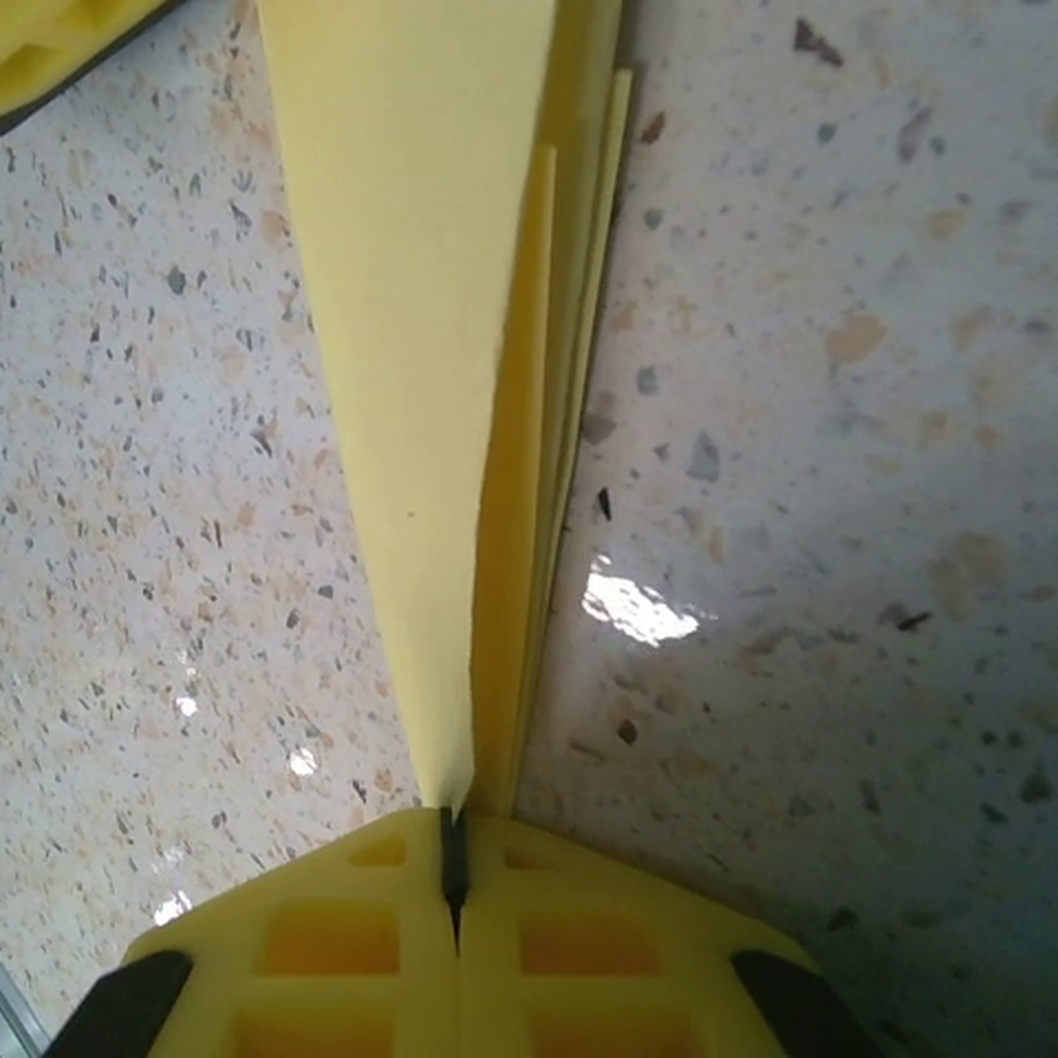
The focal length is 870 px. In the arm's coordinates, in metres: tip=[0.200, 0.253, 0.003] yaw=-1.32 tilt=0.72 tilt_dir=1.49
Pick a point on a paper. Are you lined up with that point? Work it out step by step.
Paper: pixel (448, 126)
Spot straight below the gripper: (470, 851)
Error right in the picture ≈ 0.003 m
Error up in the picture ≈ 0.072 m
Picture right, in the arm's axes = (cos(yaw), sin(yaw)) = (cos(-1.32), sin(-1.32)) = (0.248, -0.969)
Picture up, in the arm's axes = (-sin(yaw), cos(yaw)) = (0.969, 0.248)
Move = error right × picture right + error up × picture up = 0.003 × (0.248, -0.969) + 0.072 × (0.969, 0.248) = (0.071, 0.015) m
New position = tip + move = (0.200, 0.253) + (0.071, 0.015) = (0.271, 0.268) m
Length of the move = √(0.071² + 0.015²) = 0.073 m
Lined up (within 0.02 m)? 0.073 ≥ 0.02, so no
